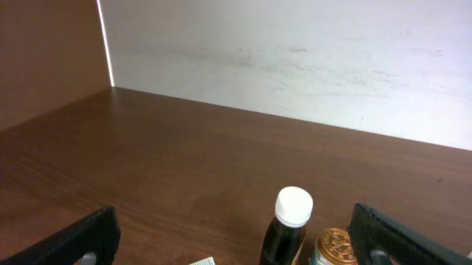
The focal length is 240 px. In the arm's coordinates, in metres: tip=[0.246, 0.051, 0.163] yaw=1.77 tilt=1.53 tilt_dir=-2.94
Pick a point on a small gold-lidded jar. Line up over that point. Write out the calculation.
Small gold-lidded jar: pixel (333, 253)
Spot straight below the gripper: below the image
Offset right in the image: about 0.104 m
Offset up in the image: about 0.078 m
Image right, in the arm's axes = (cos(yaw), sin(yaw)) = (cos(1.77), sin(1.77)) = (-0.198, 0.980)
Image up, in the arm's axes = (-sin(yaw), cos(yaw)) = (-0.980, -0.198)
Move = offset right * image right + offset up * image up = 0.104 * (-0.198, 0.980) + 0.078 * (-0.980, -0.198) = (-0.097, 0.086) m
Goal = tip + move = (0.246, 0.051) + (-0.097, 0.086) = (0.149, 0.137) m
Length of the move = sqrt((-0.097)^2 + 0.086^2) = 0.130 m
Lined up to begin with (within 0.02 m)? 0.130 >= 0.02, so no
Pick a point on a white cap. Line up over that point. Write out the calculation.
White cap: pixel (293, 205)
Spot straight below the gripper: below the image
Offset right in the image: about 0.055 m
Offset up in the image: about 0.080 m
Image right, in the arm's axes = (cos(yaw), sin(yaw)) = (cos(1.77), sin(1.77)) = (-0.198, 0.980)
Image up, in the arm's axes = (-sin(yaw), cos(yaw)) = (-0.980, -0.198)
Move = offset right * image right + offset up * image up = 0.055 * (-0.198, 0.980) + 0.080 * (-0.980, -0.198) = (-0.089, 0.038) m
Goal = tip + move = (0.246, 0.051) + (-0.089, 0.038) = (0.157, 0.089) m
Length of the move = sqrt((-0.089)^2 + 0.038^2) = 0.097 m
Lined up to begin with (within 0.02 m)? 0.097 >= 0.02, so no
